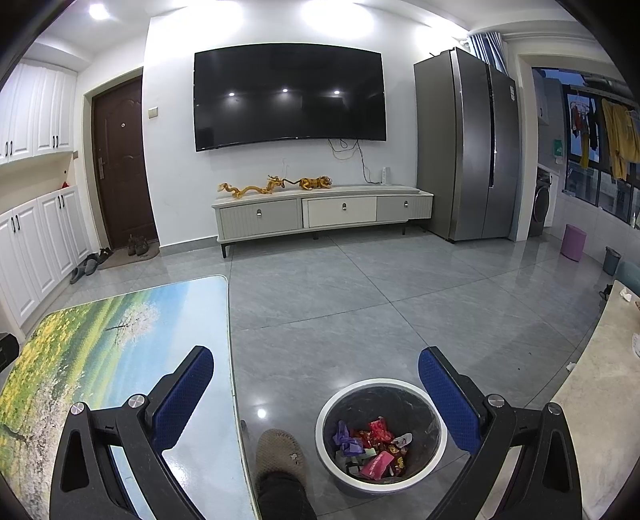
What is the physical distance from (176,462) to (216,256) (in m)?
1.788

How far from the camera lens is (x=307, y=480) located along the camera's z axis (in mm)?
478

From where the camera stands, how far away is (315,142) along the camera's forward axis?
70.20 inches

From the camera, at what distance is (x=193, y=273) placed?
1.556m

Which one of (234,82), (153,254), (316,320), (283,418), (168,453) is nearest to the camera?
(168,453)

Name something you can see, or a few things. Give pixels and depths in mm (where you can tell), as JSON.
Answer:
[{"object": "small purple stool", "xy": [573, 242]}, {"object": "round white-rimmed trash bin", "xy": [436, 420]}, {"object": "TV cabinet", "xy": [320, 212], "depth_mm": 1793}, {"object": "fridge", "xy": [468, 148], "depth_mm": 1466}]

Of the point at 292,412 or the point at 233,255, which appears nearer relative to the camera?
the point at 292,412

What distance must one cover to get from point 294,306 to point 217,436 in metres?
1.000

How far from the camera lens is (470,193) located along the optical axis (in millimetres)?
1659

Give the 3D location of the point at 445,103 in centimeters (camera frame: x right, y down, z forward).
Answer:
(107.1, -144.5, 143.2)

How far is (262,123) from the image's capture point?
156.1 cm

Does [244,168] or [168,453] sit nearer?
[168,453]

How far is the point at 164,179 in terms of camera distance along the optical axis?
1.606 metres

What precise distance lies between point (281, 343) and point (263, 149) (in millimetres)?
1500

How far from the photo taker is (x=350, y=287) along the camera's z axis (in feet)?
4.378

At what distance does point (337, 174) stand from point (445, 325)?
1508 mm

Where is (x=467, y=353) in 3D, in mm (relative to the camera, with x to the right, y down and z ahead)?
(619, 306, 838)

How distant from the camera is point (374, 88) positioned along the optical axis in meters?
1.580
